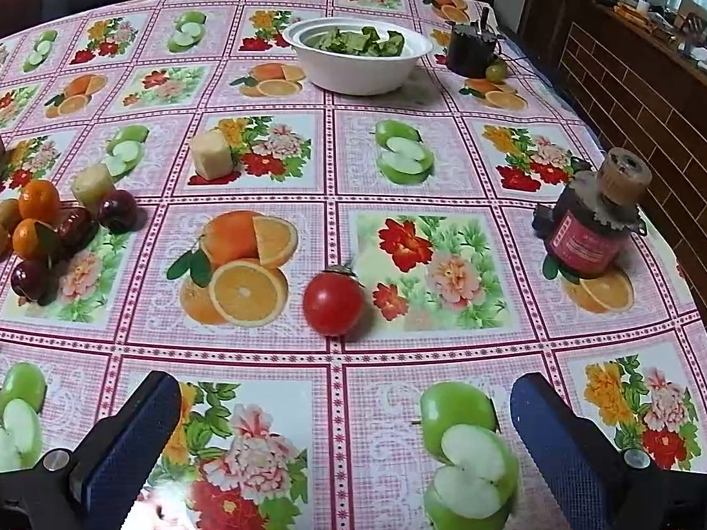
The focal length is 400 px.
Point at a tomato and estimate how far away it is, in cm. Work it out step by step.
Location: (334, 298)
Opposite edges: (311, 327), (354, 277)
Span in the image = √((354 − 311)² + (327 − 277)²) = 66 px
Physical span ≈ 3.4 cm
Depth = focal length × physical span ÷ span in the image = 400 × 3.4 ÷ 66 = 20.6 cm
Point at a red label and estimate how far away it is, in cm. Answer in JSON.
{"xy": [585, 251], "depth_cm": 23.0}
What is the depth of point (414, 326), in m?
0.221
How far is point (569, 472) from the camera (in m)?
0.070
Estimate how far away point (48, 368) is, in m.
0.182
